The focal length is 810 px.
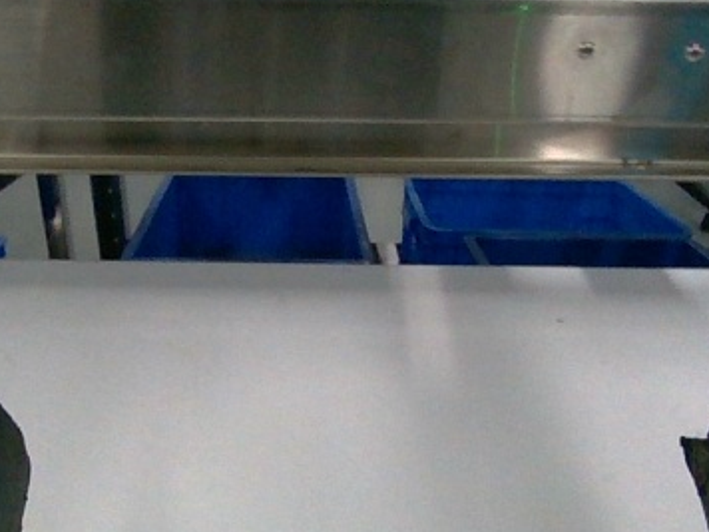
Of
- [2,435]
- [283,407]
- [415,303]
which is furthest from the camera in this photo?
[415,303]

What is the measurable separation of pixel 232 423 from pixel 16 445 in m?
0.312

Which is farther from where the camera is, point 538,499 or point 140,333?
point 140,333

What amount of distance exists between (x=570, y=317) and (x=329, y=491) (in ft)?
0.670

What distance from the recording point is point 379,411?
0.413 meters

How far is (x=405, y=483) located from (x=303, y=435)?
5.6 centimetres

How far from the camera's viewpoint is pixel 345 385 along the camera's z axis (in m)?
0.429

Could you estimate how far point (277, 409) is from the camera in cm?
41.0

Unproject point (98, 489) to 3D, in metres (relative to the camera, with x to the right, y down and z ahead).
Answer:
(-0.116, 0.102, 0.358)

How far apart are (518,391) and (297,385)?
0.117 metres

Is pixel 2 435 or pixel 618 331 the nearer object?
pixel 2 435

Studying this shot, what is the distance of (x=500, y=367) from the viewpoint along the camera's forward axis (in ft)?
1.477

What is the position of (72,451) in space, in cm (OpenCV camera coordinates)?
(-13.4, 8.9, 37.6)

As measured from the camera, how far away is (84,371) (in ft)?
1.402

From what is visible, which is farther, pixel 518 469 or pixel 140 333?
pixel 140 333

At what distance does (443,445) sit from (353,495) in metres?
0.056

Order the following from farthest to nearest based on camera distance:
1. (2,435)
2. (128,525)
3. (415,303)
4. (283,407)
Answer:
(415,303) > (283,407) > (128,525) > (2,435)

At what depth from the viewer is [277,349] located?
0.452 metres

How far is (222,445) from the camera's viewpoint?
1.264 ft

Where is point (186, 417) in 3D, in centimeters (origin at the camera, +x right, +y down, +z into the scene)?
(-8.4, 7.6, 40.0)

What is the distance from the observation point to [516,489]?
0.374 metres

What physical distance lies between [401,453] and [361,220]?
2.658 ft

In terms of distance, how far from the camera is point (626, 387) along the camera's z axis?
44.2 cm
